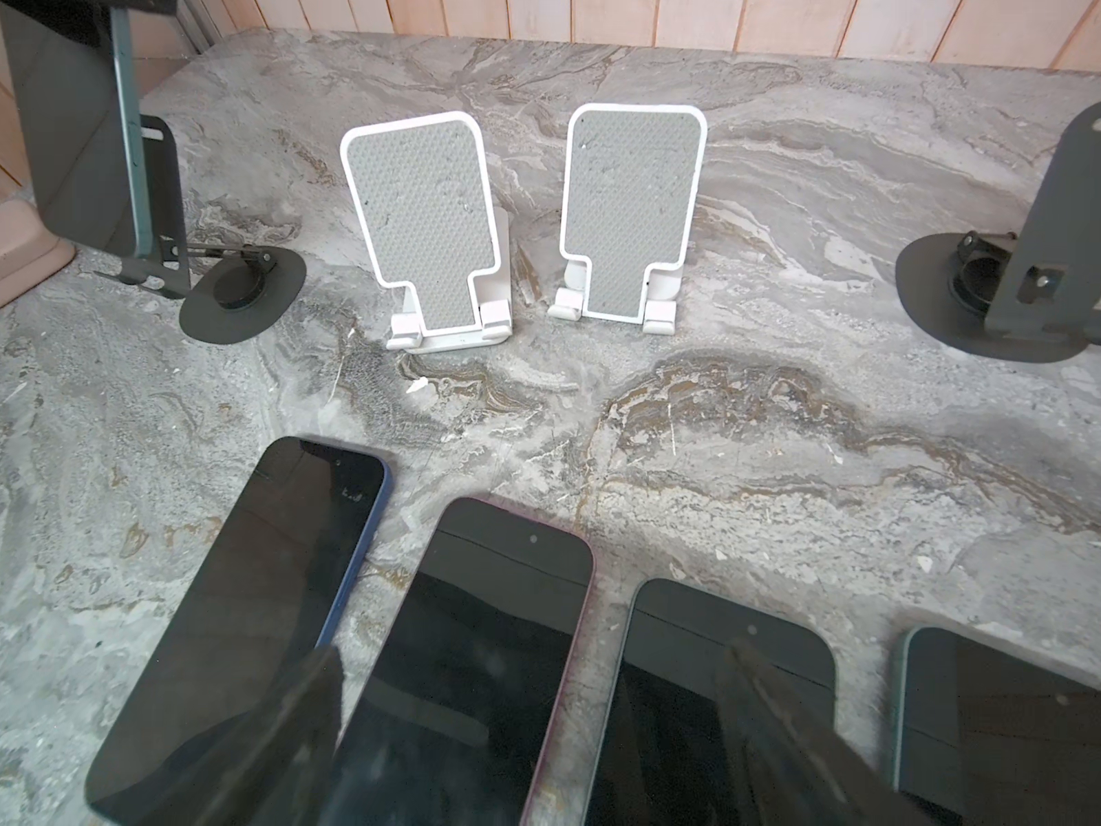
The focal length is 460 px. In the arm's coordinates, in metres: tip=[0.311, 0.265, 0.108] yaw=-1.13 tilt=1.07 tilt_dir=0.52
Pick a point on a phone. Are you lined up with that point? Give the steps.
Phone: pixel (78, 135)
Going straight down, the gripper lands at: (559, 697)
Error right in the image ≈ -0.218 m
Error up in the image ≈ 0.221 m
Image right, in the arm's axes = (cos(yaw), sin(yaw)) = (cos(-1.13), sin(-1.13)) = (0.427, -0.904)
Image up, in the arm's axes = (-sin(yaw), cos(yaw)) = (0.904, 0.427)
Move = error right × image right + error up × image up = -0.218 × (0.427, -0.904) + 0.221 × (0.904, 0.427) = (0.107, 0.291) m
New position = tip + move = (0.311, 0.265) + (0.107, 0.291) = (0.418, 0.556) m
Distance to move = √(0.107² + 0.291²) = 0.310 m
Lined up (within 0.02 m)? 0.310 ≥ 0.02, so no
